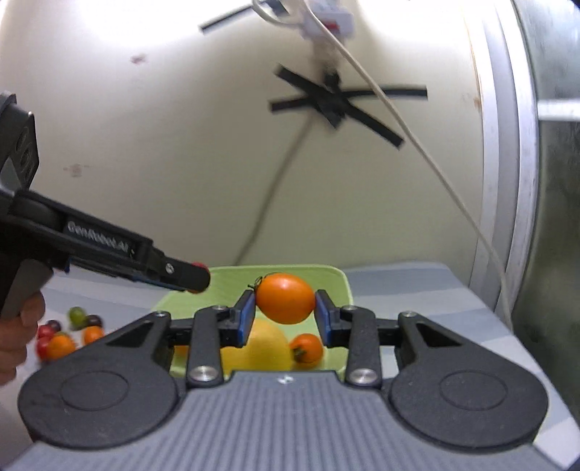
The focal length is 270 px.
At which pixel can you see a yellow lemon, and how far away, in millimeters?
[259,344], 166 millimeters

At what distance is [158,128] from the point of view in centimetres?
38.1

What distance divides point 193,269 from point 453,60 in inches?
17.78

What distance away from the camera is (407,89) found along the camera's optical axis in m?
0.320

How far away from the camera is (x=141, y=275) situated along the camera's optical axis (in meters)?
0.129

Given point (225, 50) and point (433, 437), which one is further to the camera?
point (225, 50)

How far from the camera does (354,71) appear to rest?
324mm

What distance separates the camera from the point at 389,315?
0.891 feet

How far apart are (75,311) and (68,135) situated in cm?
38.4

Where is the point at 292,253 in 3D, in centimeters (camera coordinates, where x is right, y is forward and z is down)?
(1.2, 41.8, 3.2)

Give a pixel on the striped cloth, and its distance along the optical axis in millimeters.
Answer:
(398,287), 329 millimeters

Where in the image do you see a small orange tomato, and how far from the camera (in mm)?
(307, 347), 167 mm

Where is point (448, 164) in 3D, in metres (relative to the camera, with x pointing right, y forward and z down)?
(0.249, 0.347, -0.104)

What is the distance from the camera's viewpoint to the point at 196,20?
0.319 metres

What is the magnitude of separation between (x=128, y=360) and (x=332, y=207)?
35.9 centimetres

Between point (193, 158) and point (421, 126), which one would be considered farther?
point (193, 158)

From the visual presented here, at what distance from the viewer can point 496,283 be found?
0.344 metres

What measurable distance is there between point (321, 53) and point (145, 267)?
1.066 ft

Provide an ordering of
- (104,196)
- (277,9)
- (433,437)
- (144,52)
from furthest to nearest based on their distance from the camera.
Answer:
(104,196) > (144,52) > (277,9) > (433,437)

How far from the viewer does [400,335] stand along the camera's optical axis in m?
0.082
